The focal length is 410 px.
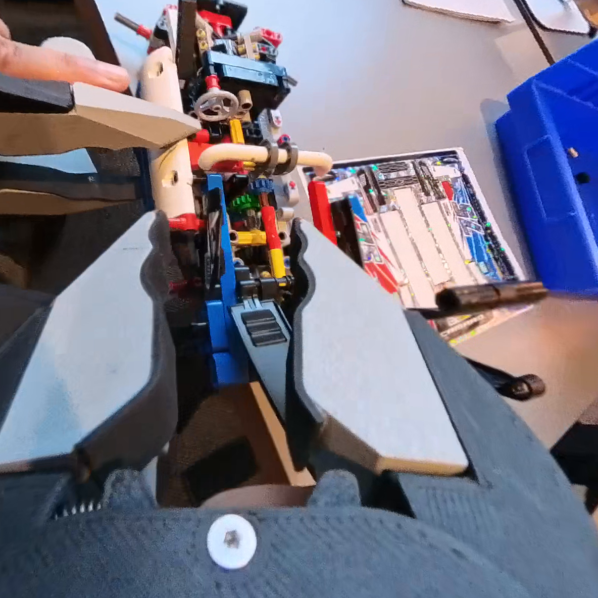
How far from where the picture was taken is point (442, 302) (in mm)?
149

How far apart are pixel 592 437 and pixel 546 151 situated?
0.933ft

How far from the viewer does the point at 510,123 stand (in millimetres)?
440

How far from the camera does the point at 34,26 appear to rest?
83.9 centimetres

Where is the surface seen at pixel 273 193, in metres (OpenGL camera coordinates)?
(-0.016, 0.056, -0.207)

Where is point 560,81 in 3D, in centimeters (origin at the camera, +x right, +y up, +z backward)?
(24.2, 21.1, -42.1)

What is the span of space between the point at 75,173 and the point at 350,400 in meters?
0.195

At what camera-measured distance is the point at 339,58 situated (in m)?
0.350

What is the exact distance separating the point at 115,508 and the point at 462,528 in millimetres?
47

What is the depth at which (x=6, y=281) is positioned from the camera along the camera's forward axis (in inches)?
27.97

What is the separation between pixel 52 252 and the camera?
2.518 ft

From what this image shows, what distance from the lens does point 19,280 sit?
726 millimetres

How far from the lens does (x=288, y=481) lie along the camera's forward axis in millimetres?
240

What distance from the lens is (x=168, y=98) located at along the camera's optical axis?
181 millimetres

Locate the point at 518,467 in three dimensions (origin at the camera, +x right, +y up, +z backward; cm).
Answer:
(3.2, -2.5, -7.2)
